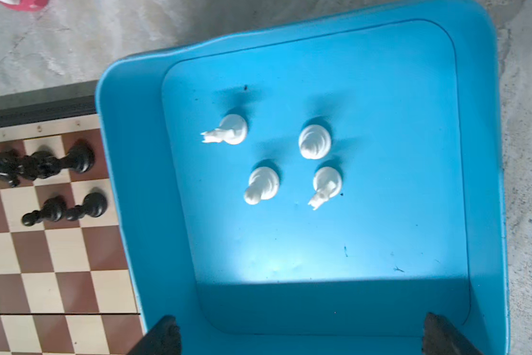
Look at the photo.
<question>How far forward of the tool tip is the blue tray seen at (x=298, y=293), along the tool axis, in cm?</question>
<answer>9.3 cm</answer>
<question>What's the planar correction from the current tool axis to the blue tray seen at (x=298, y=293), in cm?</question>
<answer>right: 0.1 cm, down: 9.3 cm</answer>
